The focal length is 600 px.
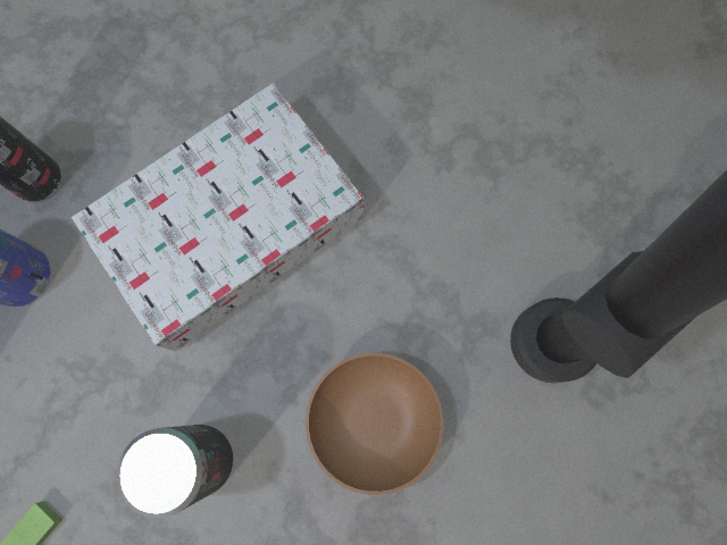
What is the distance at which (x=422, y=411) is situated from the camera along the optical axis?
0.57 metres

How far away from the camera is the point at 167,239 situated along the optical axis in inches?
21.85

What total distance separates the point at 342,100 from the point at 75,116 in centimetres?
29.3

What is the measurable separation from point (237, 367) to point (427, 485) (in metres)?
0.21

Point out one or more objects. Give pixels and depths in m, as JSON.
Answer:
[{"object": "box", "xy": [219, 218], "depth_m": 0.560}]

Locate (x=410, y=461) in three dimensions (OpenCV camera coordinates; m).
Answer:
(0.043, 0.175, 0.558)

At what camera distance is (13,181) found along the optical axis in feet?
1.87

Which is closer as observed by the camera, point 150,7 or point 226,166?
point 226,166

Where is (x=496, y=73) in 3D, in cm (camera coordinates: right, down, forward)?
(14.5, -21.8, 66.3)

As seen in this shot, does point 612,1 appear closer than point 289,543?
No

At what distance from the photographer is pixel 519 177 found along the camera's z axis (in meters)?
0.64

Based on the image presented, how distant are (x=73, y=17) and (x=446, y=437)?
2.022 ft

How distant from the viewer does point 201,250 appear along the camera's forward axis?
0.55 m

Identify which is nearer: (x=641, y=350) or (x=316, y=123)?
(x=641, y=350)

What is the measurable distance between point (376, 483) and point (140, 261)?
0.973 feet

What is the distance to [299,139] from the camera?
578 mm

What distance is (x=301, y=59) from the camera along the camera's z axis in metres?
0.67

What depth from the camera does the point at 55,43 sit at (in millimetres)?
669
